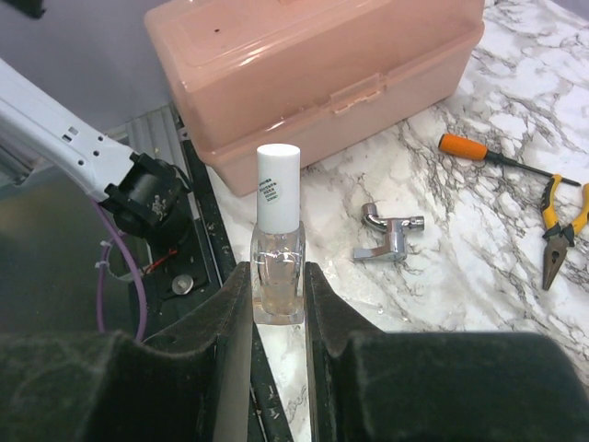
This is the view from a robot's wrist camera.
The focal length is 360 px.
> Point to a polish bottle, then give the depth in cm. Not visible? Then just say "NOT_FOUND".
(278, 241), 13.2cm
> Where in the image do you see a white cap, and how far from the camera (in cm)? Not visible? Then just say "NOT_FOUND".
(278, 184), 12.5cm
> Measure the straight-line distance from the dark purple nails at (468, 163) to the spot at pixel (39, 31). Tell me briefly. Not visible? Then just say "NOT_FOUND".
NOT_FOUND
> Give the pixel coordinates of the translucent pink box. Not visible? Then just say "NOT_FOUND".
(313, 64)
